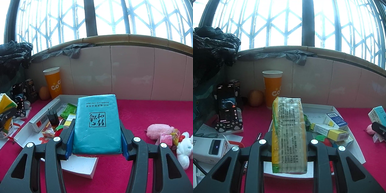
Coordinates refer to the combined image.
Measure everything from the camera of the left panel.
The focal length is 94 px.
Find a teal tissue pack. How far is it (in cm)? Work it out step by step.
Pixel: (97, 123)
Edge pixels: (74, 127), (119, 124)
Size in the image = √((119 - 74)² + (127 - 124)²) = 45 px
Real size ≈ 4.6 cm
Depth = focal length × real size / size in the image = 94 × 4.6 / 45 = 9.6 cm
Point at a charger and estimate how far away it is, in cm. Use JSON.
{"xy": [52, 117], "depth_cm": 26.1}
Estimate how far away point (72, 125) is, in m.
0.10
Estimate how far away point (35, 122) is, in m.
0.26
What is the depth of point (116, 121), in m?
0.09
